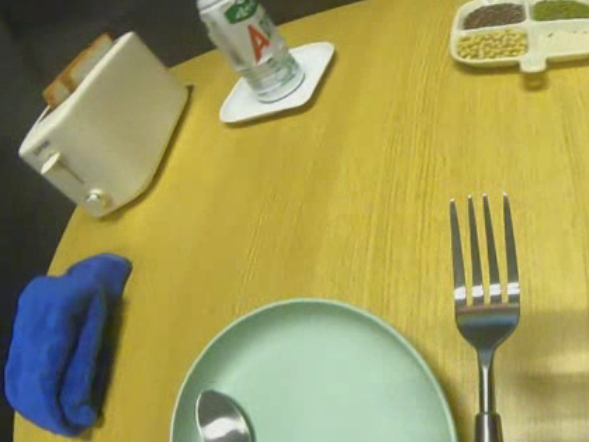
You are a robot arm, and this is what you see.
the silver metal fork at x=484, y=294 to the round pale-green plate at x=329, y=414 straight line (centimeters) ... 15.8
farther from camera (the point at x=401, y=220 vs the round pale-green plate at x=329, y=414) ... point at x=401, y=220
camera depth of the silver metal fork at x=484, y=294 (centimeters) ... 14.6
